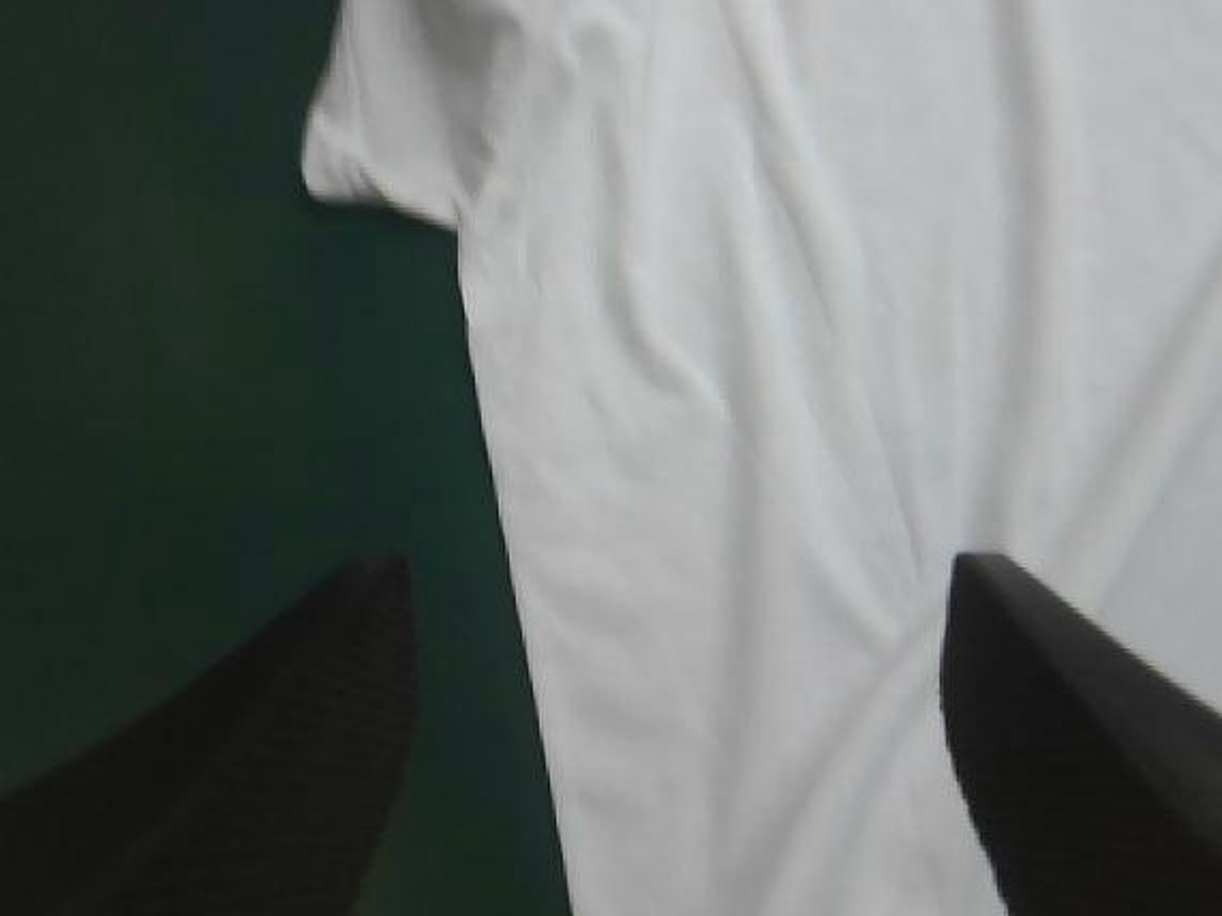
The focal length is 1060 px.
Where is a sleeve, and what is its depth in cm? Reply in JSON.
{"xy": [411, 108], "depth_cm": 38.1}
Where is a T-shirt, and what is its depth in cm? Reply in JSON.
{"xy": [906, 230], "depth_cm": 37.1}
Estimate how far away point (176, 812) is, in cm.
6.9
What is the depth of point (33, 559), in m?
0.332
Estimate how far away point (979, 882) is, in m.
0.293
